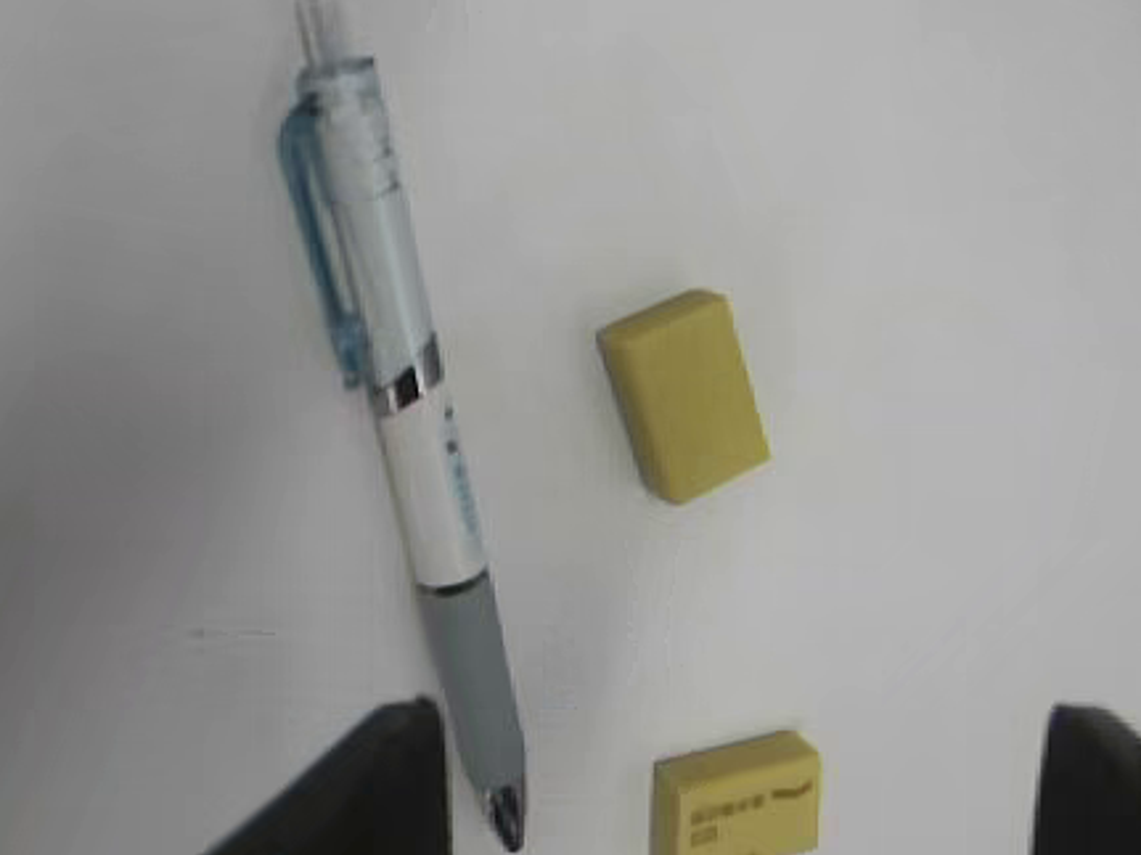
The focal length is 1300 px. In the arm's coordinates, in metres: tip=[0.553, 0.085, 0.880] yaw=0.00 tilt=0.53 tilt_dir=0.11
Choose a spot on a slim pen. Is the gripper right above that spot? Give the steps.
Slim pen: pixel (409, 446)
Spot straight below the gripper: (403, 478)
Error right in the image ≈ 0.001 m
Error up in the image ≈ 0.005 m
Image right, in the arm's axes = (cos(yaw), sin(yaw)) = (cos(0.00), sin(0.00)) = (1.000, 0.000)
Image up, in the arm's axes = (-sin(yaw), cos(yaw)) = (0.000, 1.000)
Move = error right · image right + error up · image up = 0.001 · (1.000, 0.000) + 0.005 · (0.000, 1.000) = (0.001, 0.005) m
Goal = tip + move = (0.553, 0.085) + (0.001, 0.005) = (0.554, 0.090) m
Distance to move = √(0.001² + 0.005²) = 0.005 m
Lined up (within 0.02 m)? 0.005 < 0.02, so yes
